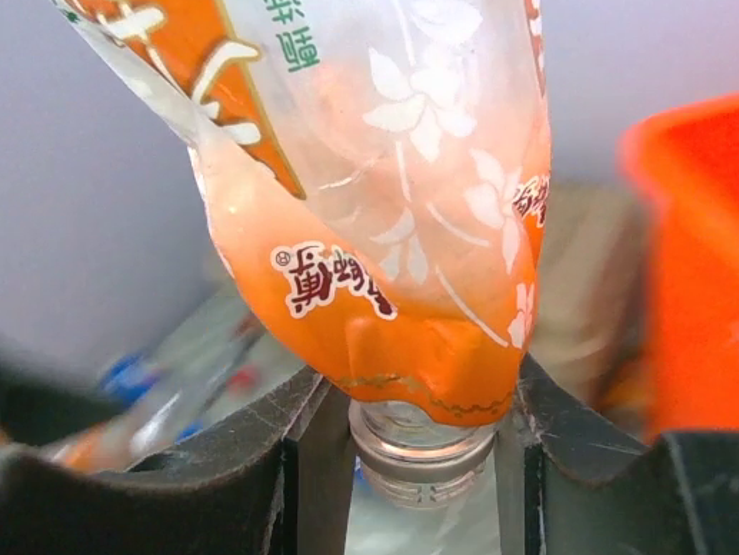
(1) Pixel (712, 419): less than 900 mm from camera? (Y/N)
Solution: Y
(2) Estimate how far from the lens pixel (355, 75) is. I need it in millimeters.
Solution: 69 mm
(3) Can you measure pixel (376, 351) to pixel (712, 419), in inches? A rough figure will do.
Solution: 16 in
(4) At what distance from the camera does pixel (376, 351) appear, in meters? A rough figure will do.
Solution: 0.08 m
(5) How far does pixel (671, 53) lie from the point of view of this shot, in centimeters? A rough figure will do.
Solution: 57 cm
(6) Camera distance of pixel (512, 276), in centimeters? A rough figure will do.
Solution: 8 cm
